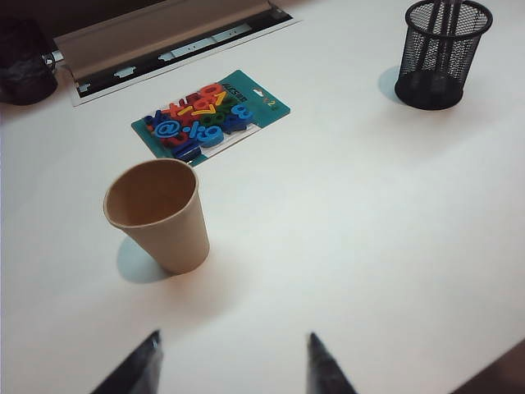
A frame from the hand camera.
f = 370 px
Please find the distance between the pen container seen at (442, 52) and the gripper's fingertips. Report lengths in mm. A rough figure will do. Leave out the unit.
415
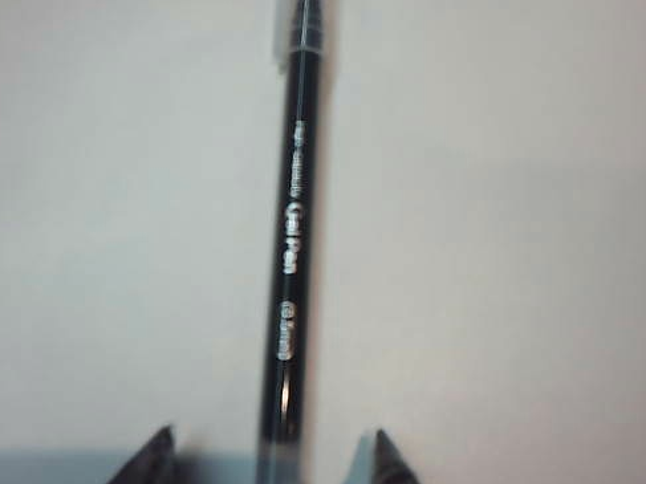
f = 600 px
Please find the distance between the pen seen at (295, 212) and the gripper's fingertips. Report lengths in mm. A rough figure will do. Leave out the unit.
47
